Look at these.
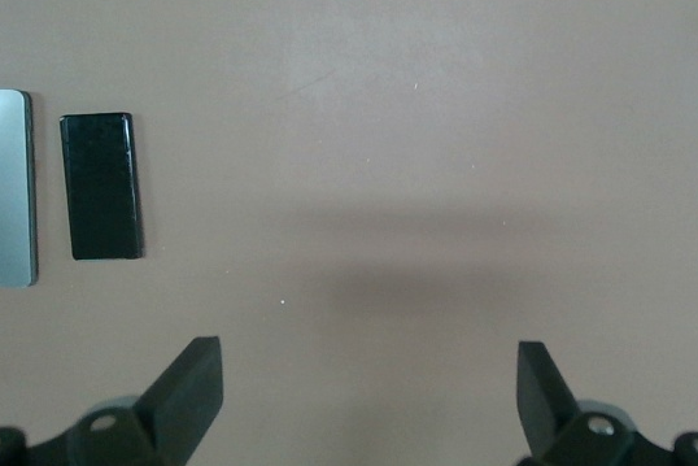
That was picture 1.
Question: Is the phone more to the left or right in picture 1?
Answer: left

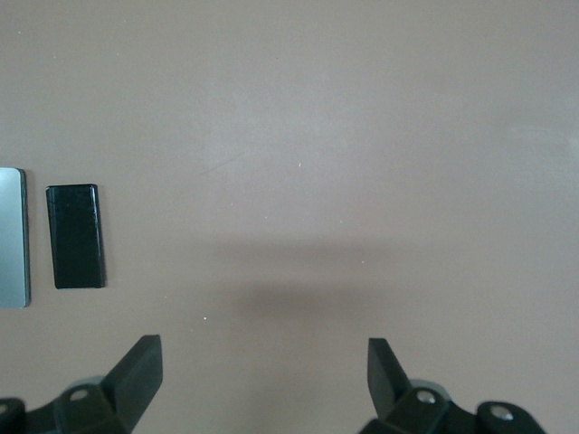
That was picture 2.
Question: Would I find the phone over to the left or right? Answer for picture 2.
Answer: left

